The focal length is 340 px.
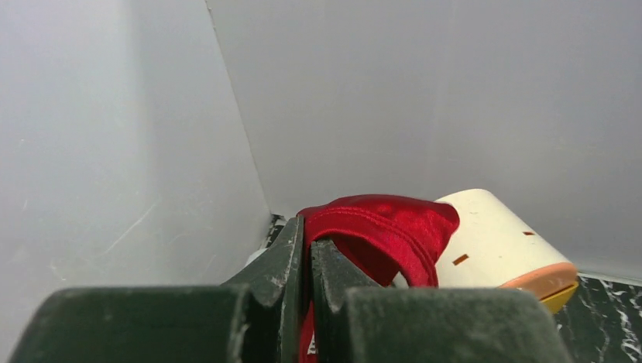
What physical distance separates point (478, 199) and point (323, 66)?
336 mm

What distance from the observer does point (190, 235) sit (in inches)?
22.98

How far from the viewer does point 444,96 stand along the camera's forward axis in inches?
21.65

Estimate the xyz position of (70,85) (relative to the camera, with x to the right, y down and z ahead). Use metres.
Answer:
(-0.269, -0.103, 0.349)

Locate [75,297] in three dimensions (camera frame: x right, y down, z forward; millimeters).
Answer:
(-24, 12, 32)

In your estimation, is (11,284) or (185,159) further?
(185,159)

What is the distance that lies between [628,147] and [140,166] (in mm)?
726

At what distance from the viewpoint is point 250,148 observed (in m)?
0.74

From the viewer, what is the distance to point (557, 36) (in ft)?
1.49

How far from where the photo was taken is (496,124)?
1.821 ft

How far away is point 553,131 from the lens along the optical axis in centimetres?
53.7

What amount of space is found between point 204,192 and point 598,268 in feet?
2.60

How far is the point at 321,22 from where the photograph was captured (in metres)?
0.53

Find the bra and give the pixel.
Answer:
(386, 223)

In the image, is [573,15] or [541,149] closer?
[573,15]

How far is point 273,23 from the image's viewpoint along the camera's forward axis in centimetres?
55.0

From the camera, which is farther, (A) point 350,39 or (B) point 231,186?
(B) point 231,186

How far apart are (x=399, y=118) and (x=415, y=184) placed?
15.6cm
